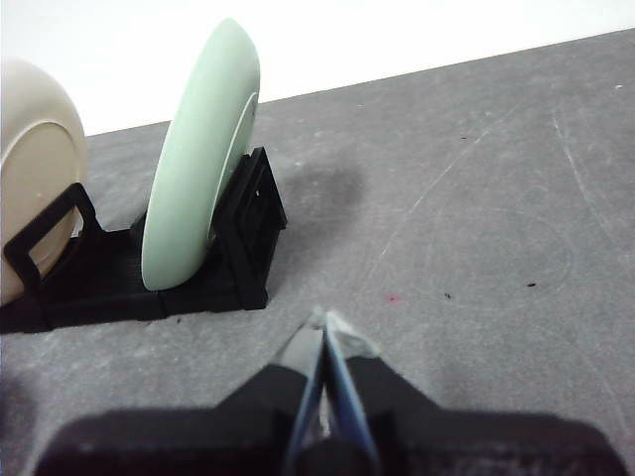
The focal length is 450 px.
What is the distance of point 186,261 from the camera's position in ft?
0.94

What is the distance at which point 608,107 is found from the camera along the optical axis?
0.47 meters

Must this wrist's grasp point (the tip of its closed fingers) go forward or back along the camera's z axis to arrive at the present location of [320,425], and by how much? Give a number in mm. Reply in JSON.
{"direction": "forward", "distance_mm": 82}

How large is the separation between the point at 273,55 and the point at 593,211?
1.813ft

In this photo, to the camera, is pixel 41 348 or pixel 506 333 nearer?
pixel 506 333

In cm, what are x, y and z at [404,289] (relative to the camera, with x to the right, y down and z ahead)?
(5.5, 3.7, 31.3)

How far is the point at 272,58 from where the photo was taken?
2.378 ft

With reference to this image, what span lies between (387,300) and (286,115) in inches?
17.51

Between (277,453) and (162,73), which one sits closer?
(277,453)

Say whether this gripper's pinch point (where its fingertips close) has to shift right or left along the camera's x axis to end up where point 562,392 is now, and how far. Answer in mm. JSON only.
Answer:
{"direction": "right", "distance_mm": 119}

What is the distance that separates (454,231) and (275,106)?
46.5cm

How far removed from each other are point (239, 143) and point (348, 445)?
0.24 metres

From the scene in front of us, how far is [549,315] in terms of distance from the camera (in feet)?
0.88

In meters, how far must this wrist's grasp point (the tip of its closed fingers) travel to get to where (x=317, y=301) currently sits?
0.19

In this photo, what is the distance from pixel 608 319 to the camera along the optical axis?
25.6 cm

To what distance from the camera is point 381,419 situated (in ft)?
0.22

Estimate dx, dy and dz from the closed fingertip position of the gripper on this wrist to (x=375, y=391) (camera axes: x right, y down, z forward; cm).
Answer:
(1.0, 0.4, -4.9)

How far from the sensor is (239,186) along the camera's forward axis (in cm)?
30.5

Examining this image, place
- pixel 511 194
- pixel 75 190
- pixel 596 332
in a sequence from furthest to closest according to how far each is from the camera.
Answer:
1. pixel 75 190
2. pixel 511 194
3. pixel 596 332

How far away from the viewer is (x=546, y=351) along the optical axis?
24.8 centimetres

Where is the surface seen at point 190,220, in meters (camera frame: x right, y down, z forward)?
(-0.077, -0.009, 0.257)

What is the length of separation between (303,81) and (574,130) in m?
0.44

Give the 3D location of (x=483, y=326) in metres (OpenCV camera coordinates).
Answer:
(0.096, 0.055, 0.272)

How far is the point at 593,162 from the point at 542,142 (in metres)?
0.06

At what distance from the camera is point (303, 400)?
0.08m

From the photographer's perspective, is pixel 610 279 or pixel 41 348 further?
pixel 41 348

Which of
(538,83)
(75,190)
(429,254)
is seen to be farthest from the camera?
(538,83)
